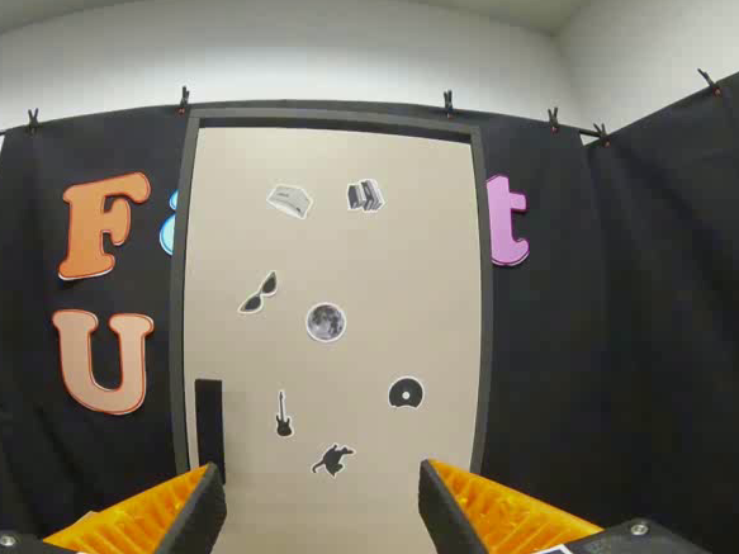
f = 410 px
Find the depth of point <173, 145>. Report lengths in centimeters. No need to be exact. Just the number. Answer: 95
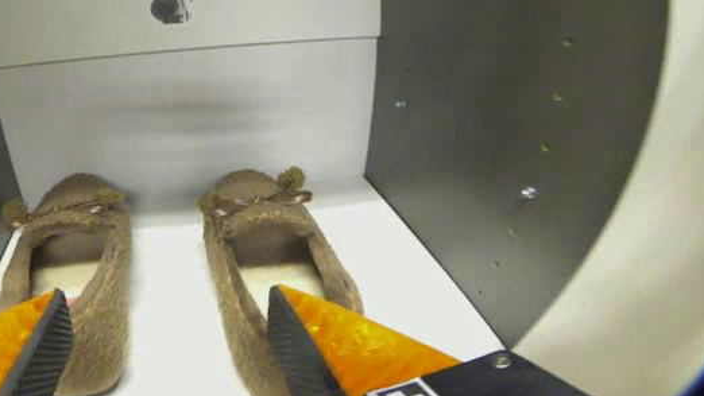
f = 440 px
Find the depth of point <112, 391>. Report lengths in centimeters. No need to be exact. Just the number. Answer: 21
